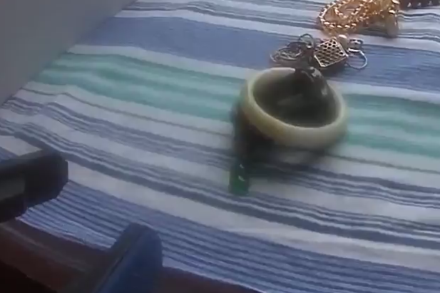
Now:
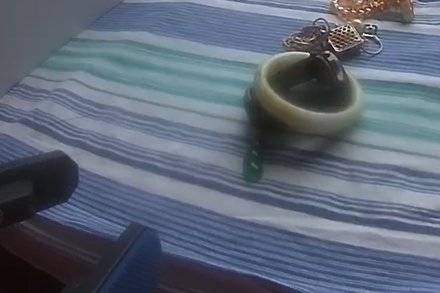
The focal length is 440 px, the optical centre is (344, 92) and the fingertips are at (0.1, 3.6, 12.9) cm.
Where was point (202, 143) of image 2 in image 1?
[190, 157]
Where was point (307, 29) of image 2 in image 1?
[293, 44]
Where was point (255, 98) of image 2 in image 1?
[241, 113]
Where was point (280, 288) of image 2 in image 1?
out of view
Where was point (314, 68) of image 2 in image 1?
[300, 83]
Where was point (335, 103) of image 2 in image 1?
[320, 118]
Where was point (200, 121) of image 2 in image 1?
[188, 135]
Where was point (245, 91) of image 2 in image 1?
[232, 106]
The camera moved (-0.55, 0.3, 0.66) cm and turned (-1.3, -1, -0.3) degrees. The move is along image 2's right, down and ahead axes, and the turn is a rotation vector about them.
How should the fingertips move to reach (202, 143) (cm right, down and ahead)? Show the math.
Same point in image 1: (190, 157)
Lens distortion: small
With the camera's turn undone = (190, 157) rotated by (1.3, 1, 0.3) degrees = (199, 146)
Shift in x = 199 - 202 = -3 px, too small to triangulate
Depth ≈ 29.1 cm
Right of the camera ≈ -9.8 cm
Down from the camera ≈ 3.6 cm
Offset = (right, down, depth) - fingertips = (-9.8, 3.6, 29.1) - (0.1, 3.6, 12.9) = (-9.9, 0.0, 16.2) cm
Would the fingertips close on that exact spot? no
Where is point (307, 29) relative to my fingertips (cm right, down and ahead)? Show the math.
Same point in image 1: (293, 44)
Lens distortion: small
With the camera's turn undone = (293, 44) rotated by (1.3, 1, 0.3) degrees = (301, 34)
Shift in x = 301 - 307 = -6 px, too small to triangulate
Depth ≈ 36.3 cm
Right of the camera = (x - centre x) · depth / focal length = (307 - 344) · 36.3 / 440 = -3.1 cm
Down from the camera = (y - centre y) · depth / focal length = (29 - 92) · 36.3 / 440 = -5.2 cm
Offset = (right, down, depth) - fingertips = (-3.1, -5.2, 36.3) - (0.1, 3.6, 12.9) = (-3.2, -8.8, 23.4) cm
Would the fingertips close on that exact spot? no
